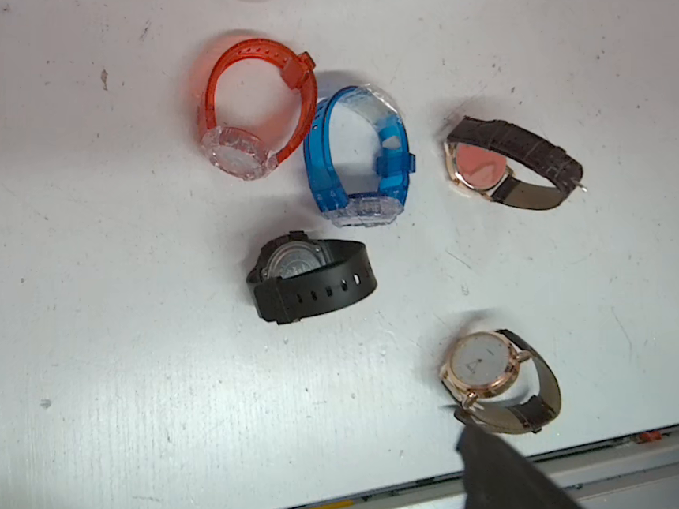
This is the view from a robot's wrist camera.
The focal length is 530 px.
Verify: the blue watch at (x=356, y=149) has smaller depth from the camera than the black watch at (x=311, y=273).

no

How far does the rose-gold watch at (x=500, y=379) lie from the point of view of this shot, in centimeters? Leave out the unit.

33.7

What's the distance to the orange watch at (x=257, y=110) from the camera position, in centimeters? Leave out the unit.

30.3

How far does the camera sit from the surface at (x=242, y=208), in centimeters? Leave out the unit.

30.4

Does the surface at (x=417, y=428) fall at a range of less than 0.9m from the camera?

yes

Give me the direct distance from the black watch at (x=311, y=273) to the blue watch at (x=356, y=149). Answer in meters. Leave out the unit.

0.101

